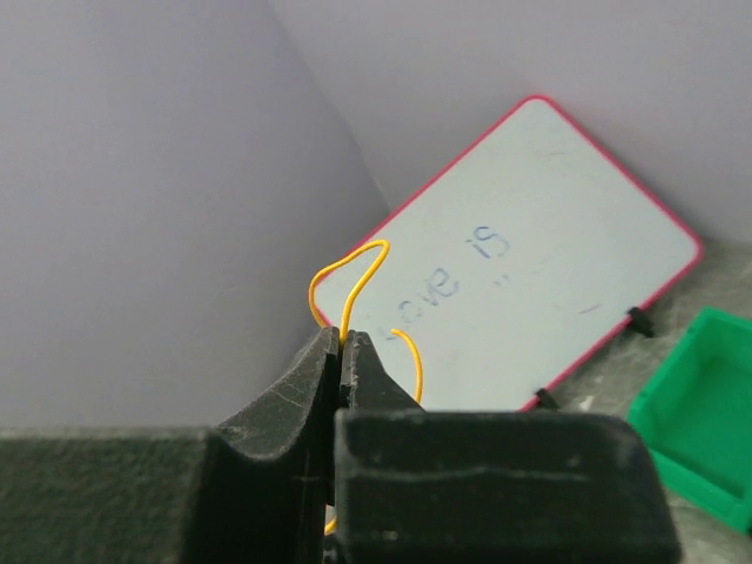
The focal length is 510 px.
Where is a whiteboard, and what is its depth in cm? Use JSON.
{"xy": [538, 246], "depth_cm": 64.9}
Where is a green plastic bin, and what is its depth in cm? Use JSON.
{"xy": [729, 400], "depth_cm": 54.0}
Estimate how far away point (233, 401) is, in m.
0.877
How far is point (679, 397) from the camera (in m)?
0.552
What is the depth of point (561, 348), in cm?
62.8
